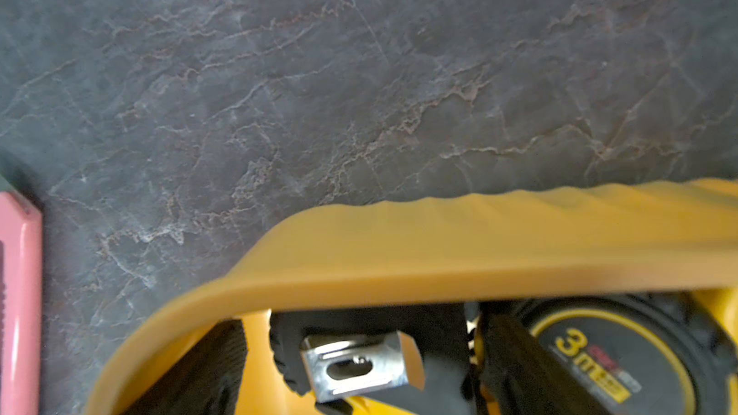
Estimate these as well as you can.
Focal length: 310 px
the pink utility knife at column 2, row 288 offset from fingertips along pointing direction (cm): 2.4
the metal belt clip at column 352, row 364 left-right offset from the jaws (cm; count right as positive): -0.2
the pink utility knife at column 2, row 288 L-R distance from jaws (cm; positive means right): -14.0
